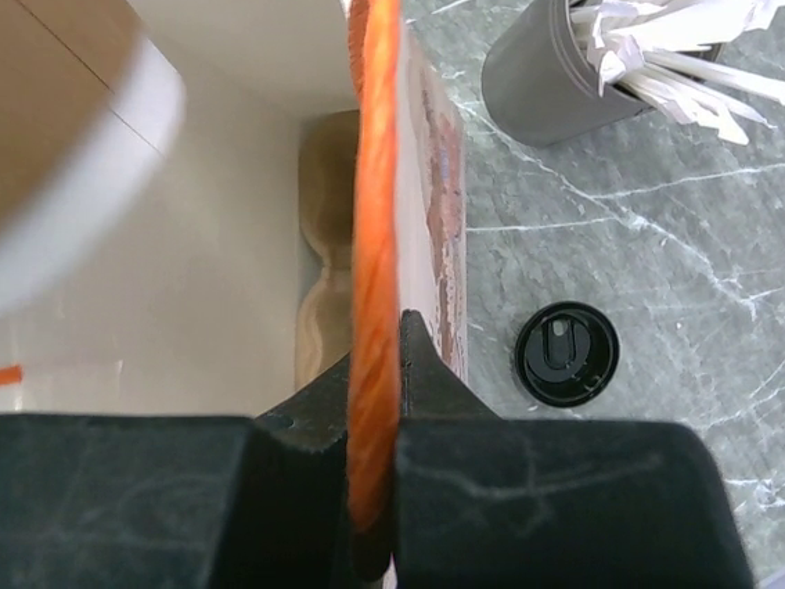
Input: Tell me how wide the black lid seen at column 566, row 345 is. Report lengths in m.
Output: 0.087m
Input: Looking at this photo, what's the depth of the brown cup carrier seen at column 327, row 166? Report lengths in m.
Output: 0.389m
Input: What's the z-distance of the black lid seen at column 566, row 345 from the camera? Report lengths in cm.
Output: 46.4cm
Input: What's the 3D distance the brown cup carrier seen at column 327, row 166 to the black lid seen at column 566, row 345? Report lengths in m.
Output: 0.248m
